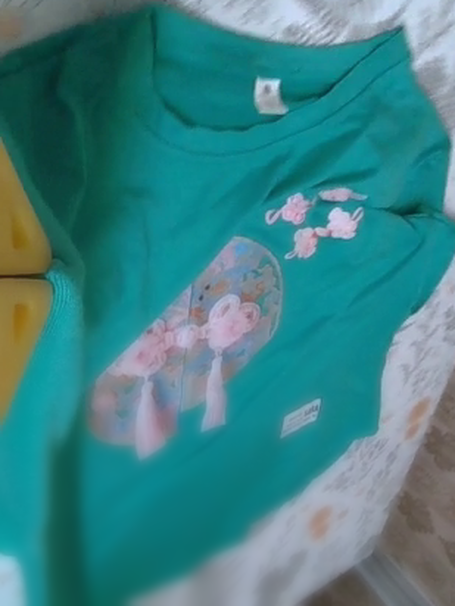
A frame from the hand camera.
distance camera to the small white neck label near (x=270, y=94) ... 32.3 centimeters
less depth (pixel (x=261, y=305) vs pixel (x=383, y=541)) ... Pixel (x=261, y=305)
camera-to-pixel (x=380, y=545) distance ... 95.7 centimeters
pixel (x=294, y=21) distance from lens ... 30.8 centimeters
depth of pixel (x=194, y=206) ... 33.6 centimeters
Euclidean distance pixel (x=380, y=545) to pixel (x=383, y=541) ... 1.0 centimeters
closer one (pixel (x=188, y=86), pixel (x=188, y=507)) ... Pixel (x=188, y=86)
